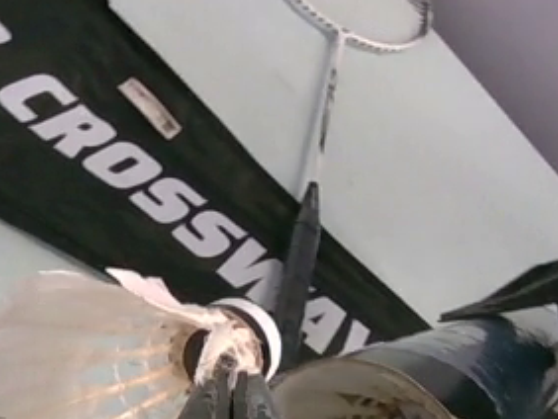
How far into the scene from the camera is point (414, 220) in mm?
738

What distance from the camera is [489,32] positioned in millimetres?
921

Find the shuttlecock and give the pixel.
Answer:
(88, 392)

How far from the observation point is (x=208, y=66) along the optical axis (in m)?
0.727

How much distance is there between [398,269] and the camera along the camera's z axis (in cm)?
69.5

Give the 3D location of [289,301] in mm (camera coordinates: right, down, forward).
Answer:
(8, 71, 592)

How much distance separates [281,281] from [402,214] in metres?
0.179

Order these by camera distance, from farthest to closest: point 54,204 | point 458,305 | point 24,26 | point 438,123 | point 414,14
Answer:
point 414,14, point 438,123, point 458,305, point 24,26, point 54,204

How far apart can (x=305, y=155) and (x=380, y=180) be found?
0.263 ft

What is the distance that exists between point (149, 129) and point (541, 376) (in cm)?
39.3

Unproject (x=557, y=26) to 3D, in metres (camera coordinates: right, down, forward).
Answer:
(0.297, -0.194, 0.866)

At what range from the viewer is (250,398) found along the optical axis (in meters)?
0.125

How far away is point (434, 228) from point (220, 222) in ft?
0.745

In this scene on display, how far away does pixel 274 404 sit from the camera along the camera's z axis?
0.124m

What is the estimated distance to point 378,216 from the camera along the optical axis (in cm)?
71.9

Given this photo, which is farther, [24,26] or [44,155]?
[24,26]

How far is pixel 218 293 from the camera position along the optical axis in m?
0.590

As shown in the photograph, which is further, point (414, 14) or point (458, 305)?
point (414, 14)
